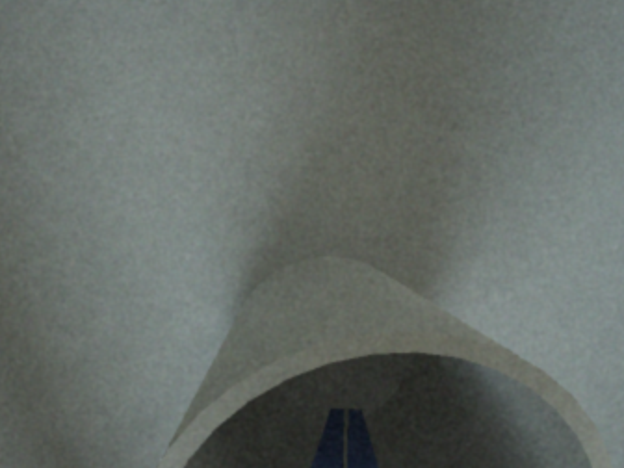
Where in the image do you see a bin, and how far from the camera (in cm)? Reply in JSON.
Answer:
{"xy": [396, 103], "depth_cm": 15.1}

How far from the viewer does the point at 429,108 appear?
15.2cm

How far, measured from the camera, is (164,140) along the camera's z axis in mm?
148

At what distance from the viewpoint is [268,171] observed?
0.152 metres

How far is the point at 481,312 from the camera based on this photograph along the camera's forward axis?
16.5 cm

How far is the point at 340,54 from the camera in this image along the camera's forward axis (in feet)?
0.483

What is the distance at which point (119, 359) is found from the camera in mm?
159

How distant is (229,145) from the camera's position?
150 mm
